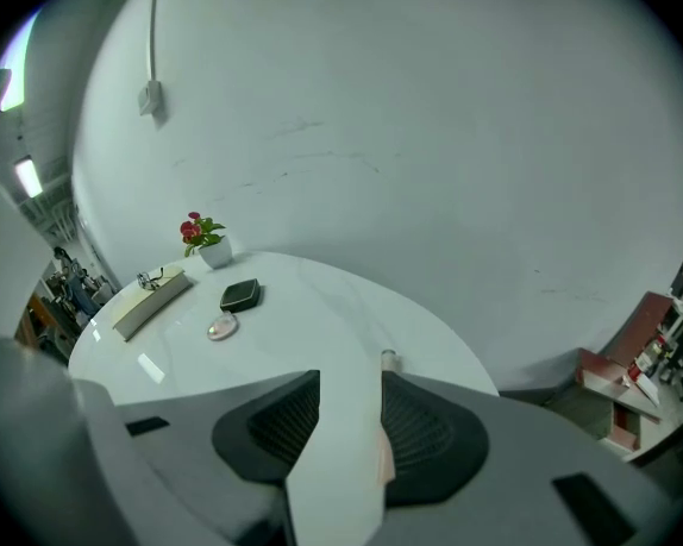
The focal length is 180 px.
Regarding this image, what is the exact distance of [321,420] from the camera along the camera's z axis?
0.14 m

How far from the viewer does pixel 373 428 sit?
4.88 inches

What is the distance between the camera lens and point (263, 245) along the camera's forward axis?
1.578ft

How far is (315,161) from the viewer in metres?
0.32

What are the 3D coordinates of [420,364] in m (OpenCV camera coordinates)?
(0.084, 0.097, 0.167)

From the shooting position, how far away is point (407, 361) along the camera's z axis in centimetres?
17.4

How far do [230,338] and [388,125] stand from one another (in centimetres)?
43.7

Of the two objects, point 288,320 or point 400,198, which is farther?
point 400,198

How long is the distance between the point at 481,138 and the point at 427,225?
0.19 meters

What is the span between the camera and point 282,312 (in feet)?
0.88

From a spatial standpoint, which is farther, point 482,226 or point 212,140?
point 212,140

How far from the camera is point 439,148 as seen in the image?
0.840 feet

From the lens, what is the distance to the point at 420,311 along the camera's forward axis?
22.9 cm

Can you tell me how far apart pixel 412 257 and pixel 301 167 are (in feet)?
0.97

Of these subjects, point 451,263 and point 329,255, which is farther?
point 329,255

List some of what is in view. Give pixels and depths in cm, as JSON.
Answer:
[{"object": "small tube", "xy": [388, 358], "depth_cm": 17.4}]

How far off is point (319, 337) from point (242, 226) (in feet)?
1.36

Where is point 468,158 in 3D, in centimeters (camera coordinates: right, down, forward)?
(22.2, -20.5, 24.8)
